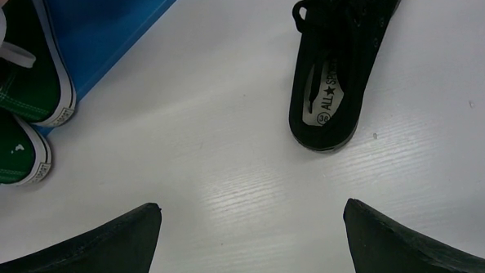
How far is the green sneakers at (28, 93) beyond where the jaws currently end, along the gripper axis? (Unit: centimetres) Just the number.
19.4

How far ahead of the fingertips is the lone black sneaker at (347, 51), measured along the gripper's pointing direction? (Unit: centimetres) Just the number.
16.7

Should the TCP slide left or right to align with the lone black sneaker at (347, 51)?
right

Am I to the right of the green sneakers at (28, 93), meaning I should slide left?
Yes

